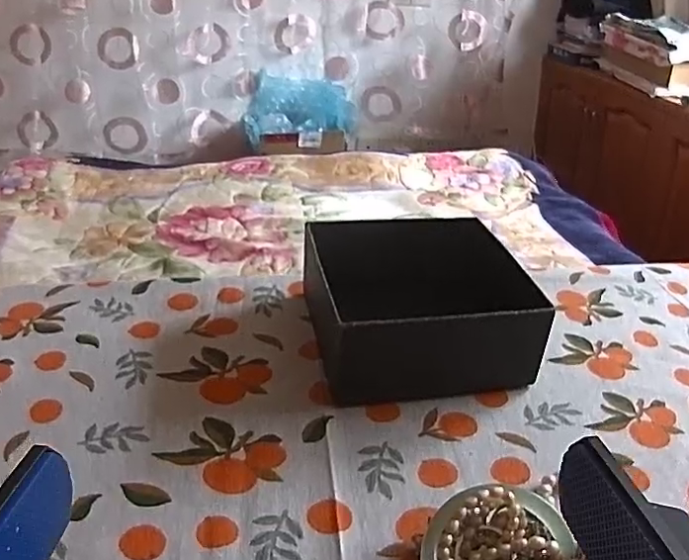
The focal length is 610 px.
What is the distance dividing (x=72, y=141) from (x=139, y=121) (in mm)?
264

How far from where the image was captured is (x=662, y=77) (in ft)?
5.340

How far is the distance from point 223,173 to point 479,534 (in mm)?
1291

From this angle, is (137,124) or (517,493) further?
(137,124)

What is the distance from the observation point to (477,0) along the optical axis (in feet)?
6.677

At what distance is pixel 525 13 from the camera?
2119mm

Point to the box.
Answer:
[426, 312]

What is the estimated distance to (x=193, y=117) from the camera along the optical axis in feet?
6.825

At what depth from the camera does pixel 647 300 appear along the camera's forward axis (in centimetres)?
45.9

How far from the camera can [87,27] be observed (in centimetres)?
183.3

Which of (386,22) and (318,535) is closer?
(318,535)

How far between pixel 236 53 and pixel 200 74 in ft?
0.487

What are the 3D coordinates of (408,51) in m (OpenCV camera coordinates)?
(0.240, -0.832, 2.113)

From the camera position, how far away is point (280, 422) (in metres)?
0.324

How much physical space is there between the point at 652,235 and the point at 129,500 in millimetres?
1841

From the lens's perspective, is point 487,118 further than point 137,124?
Yes

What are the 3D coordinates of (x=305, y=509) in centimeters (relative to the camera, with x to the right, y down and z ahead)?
(-1.7, 10.8, 27.3)

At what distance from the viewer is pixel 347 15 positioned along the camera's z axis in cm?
203.8
